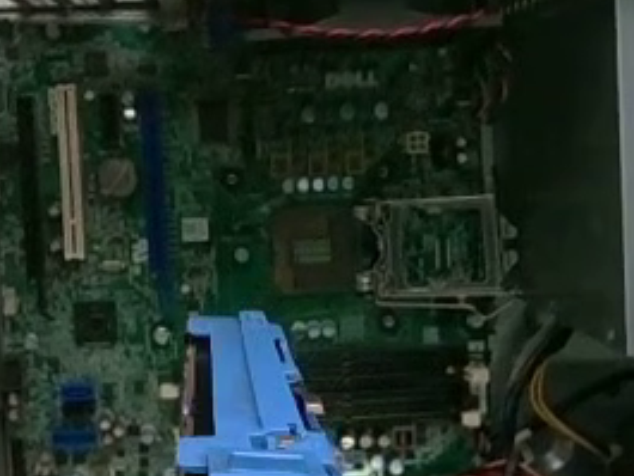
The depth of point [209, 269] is 46.8 cm.
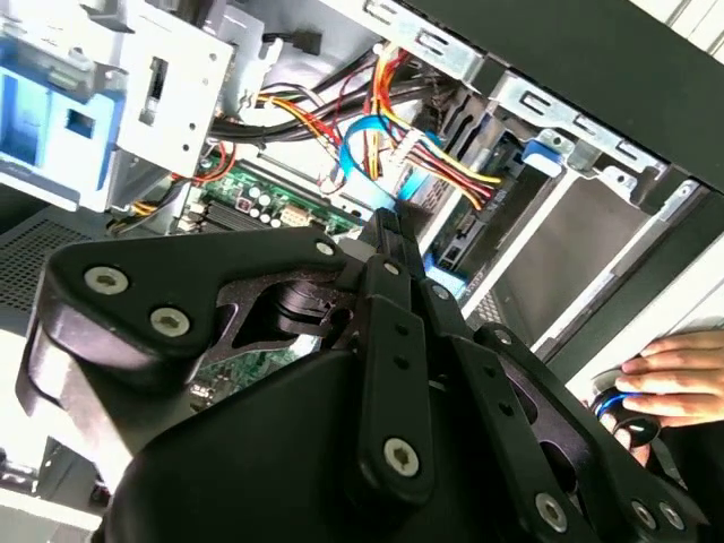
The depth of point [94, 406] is 6.6 cm.
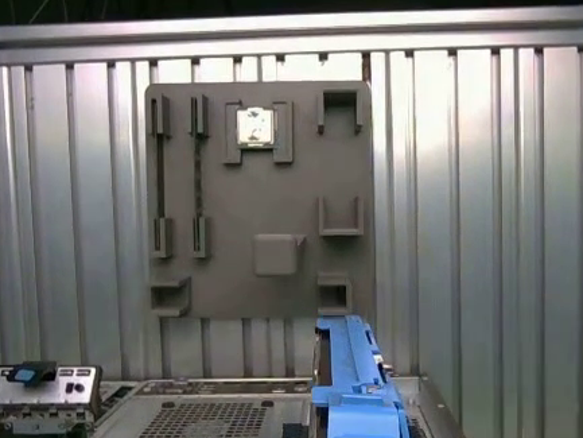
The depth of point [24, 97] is 52.3 cm.
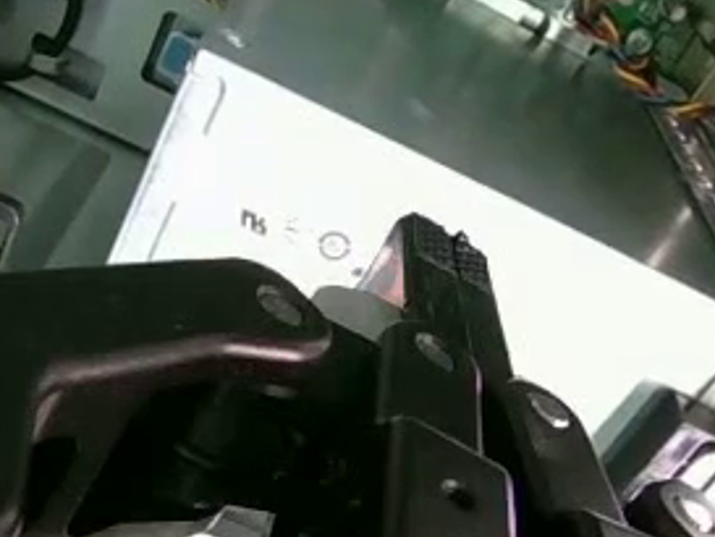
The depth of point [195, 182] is 21.0 cm.
